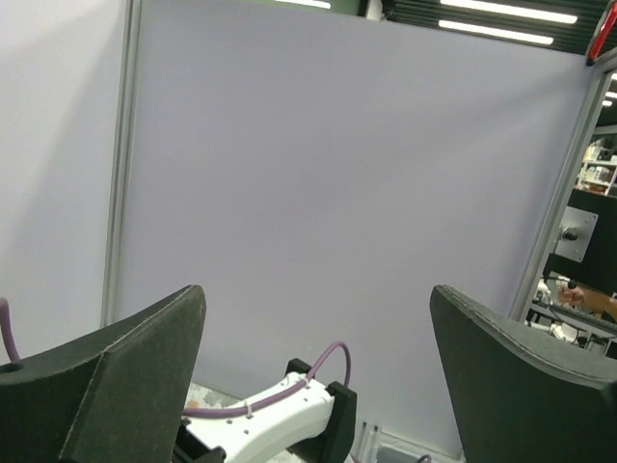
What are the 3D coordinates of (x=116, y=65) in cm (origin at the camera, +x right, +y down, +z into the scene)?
(-46.7, -40.5, 102.7)

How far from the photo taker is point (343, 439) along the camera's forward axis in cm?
49.8

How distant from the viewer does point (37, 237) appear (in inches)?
36.89

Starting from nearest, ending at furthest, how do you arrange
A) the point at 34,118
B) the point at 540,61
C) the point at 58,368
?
1. the point at 58,368
2. the point at 540,61
3. the point at 34,118

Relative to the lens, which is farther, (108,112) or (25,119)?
(108,112)

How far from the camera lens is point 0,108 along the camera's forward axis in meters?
0.79

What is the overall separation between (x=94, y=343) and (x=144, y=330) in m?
0.01

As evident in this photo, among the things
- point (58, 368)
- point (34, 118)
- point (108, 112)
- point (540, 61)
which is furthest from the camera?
point (108, 112)

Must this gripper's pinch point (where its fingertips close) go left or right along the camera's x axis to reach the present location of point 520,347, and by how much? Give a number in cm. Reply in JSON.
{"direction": "right", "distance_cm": 4.0}

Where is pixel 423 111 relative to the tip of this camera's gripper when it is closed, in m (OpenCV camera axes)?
(0.241, -0.275, 0.722)

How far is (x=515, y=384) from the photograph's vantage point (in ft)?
0.27

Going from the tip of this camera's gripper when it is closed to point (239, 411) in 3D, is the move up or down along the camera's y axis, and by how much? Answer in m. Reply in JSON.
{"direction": "down", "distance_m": 0.151}

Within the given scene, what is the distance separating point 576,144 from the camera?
79.2 centimetres

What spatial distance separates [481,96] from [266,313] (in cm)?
71.2

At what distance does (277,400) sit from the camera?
427mm

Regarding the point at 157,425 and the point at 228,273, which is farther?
the point at 228,273

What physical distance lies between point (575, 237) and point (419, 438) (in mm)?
614

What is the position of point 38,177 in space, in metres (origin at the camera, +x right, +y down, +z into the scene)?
(-0.575, -0.114, 0.902)

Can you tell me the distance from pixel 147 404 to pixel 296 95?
912 millimetres

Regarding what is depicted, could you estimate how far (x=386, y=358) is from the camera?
1.00 m

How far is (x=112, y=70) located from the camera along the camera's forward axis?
40.10 inches

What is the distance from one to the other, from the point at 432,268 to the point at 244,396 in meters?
0.60

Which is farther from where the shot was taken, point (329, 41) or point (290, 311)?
point (290, 311)

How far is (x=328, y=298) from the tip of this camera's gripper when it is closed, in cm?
87.8

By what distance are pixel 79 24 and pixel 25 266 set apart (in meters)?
0.54

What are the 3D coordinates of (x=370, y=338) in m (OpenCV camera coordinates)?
(0.152, 0.259, 1.001)

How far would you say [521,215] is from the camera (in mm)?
854
